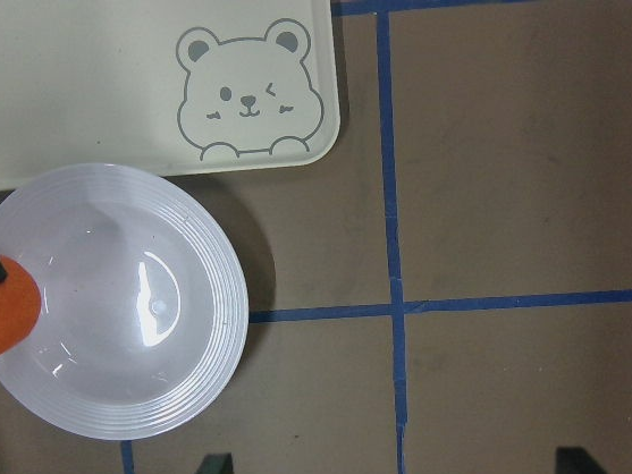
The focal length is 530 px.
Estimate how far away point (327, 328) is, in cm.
44.5
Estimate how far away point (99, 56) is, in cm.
41.0
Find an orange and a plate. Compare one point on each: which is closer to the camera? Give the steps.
Orange: at (8, 307), depth: about 35.8 cm
Plate: at (134, 339), depth: about 44.7 cm
Comparison: 35.8 < 44.7
Closer: orange
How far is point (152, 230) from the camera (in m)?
0.42
